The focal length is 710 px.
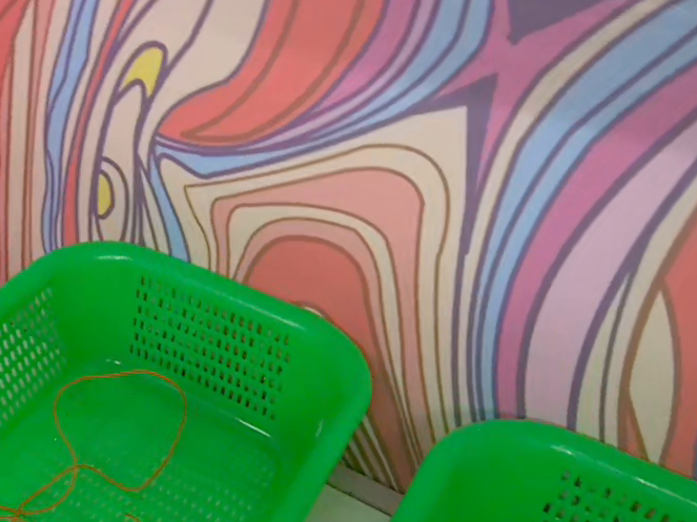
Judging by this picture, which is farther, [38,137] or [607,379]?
[38,137]

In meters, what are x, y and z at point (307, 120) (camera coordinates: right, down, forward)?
(-0.030, -0.079, 0.465)

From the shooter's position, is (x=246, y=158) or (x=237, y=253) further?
(x=237, y=253)

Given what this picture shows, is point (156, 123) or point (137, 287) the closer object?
point (156, 123)

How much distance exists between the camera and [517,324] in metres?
0.475

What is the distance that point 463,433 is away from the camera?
456 millimetres

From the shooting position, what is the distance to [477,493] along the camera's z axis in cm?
45.9

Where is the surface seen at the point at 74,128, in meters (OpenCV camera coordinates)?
(-0.210, -0.098, 0.528)

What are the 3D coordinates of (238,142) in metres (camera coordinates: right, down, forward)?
(-0.076, -0.073, 0.487)

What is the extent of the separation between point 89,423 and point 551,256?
32.5 centimetres

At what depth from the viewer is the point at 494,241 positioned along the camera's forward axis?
0.459m

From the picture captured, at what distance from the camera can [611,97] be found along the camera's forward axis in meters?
0.411

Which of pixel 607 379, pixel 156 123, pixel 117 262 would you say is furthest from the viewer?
pixel 117 262

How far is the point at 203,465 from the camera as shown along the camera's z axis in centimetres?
50.4

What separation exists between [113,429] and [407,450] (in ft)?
0.716

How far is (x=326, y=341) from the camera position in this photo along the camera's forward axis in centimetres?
50.0

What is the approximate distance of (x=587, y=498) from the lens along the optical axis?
1.521ft

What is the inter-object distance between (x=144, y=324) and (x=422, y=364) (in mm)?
211

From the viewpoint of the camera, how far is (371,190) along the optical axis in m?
0.471

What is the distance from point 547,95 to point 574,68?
1.5 centimetres

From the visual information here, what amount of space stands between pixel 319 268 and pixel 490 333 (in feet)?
0.370

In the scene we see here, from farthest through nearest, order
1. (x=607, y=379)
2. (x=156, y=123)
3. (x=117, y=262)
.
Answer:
1. (x=117, y=262)
2. (x=156, y=123)
3. (x=607, y=379)

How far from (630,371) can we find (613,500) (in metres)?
0.070
